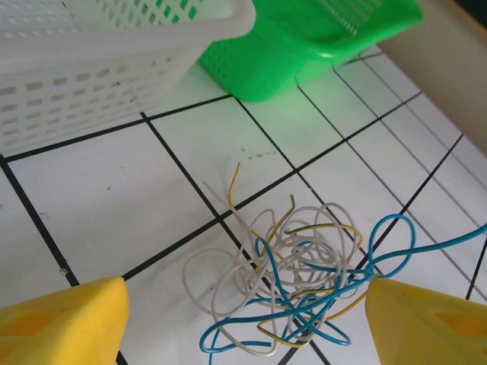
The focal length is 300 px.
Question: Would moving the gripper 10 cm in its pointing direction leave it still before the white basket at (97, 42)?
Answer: no

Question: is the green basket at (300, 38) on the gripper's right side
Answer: yes

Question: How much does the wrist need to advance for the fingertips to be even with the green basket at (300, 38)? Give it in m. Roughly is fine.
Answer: About 0.17 m, forward only.

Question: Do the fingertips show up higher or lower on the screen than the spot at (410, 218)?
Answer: The fingertips are lower in the photo.

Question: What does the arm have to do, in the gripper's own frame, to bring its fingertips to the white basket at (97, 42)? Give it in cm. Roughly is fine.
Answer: The gripper should go 6 cm to the left, 7 cm up and 6 cm forward.

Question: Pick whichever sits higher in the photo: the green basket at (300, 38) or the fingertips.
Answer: In the photo, the green basket at (300, 38) appears higher than the fingertips.

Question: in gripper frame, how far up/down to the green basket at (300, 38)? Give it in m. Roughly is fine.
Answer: In the gripper frame, the vertical correction needed to align with the green basket at (300, 38) is 0.07 m up.

